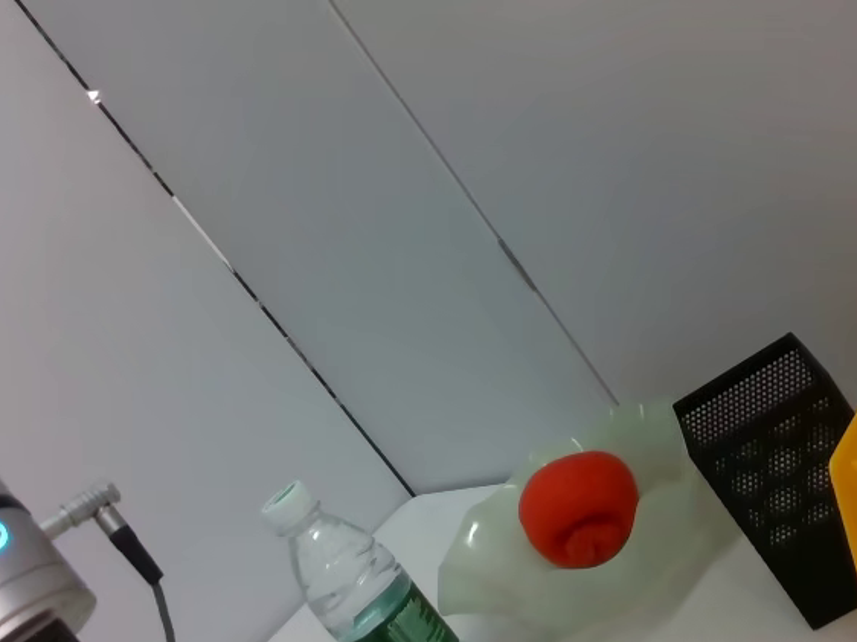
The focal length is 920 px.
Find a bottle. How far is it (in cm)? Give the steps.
Pixel: (357, 587)
Opposite edges: (331, 635), (406, 574)
Size in pixels = sqrt((406 - 331)**2 + (635 - 574)**2) = 97 px
True size ~ 5.9 cm
Depth = focal length * true size / size in pixels = 920 * 5.9 / 97 = 56.0 cm
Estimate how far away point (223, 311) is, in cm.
99.3
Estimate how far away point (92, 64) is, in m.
0.92
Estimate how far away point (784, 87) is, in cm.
46.6
